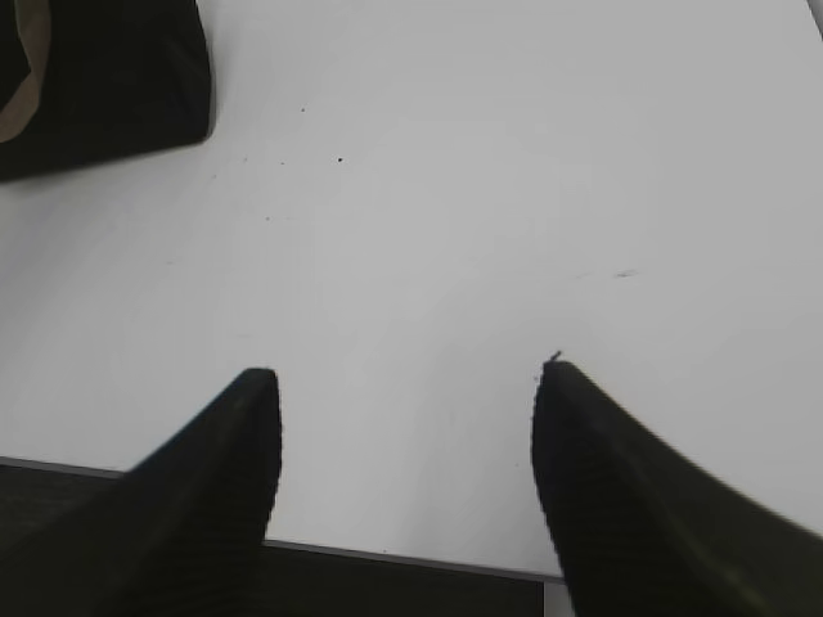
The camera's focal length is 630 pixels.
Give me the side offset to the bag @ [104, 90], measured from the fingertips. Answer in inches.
That's 8.0 inches left.
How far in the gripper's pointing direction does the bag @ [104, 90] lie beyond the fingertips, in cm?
Looks like 36.3 centimetres.
